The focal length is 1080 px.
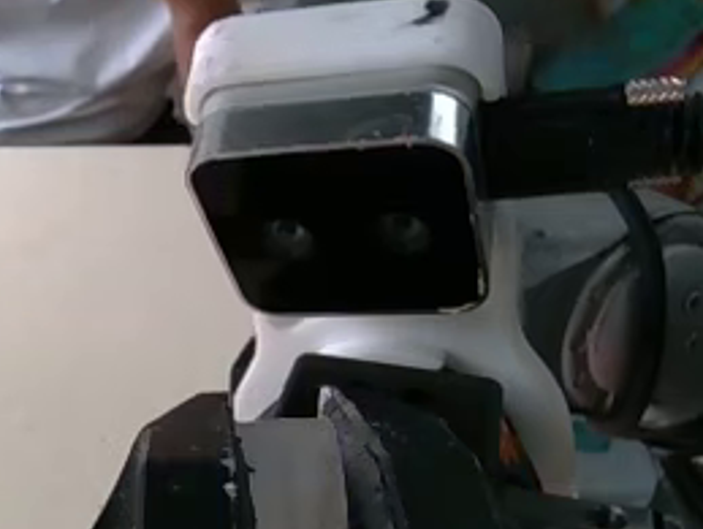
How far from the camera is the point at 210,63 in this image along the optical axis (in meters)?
0.158

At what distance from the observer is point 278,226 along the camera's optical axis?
160mm

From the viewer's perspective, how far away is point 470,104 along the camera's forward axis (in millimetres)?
151

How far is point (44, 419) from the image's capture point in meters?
0.458

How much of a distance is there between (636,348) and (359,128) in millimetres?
150

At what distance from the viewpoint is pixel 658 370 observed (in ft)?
0.910

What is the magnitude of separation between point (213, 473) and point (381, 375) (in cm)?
10.2

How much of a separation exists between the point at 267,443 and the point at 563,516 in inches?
3.40

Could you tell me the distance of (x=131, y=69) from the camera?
3.292ft

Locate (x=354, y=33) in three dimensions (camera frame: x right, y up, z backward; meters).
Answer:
(0.000, 0.032, -0.154)

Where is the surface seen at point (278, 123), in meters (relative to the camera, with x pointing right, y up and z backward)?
(-0.010, 0.019, -0.150)

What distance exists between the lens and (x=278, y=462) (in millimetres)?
87

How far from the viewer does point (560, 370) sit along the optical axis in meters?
0.276

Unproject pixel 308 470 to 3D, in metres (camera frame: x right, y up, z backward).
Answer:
(-0.004, -0.017, -0.087)

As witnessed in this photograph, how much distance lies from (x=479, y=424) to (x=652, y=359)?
0.115m

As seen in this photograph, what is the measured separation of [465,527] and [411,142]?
0.078 m

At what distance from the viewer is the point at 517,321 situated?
19.5 cm
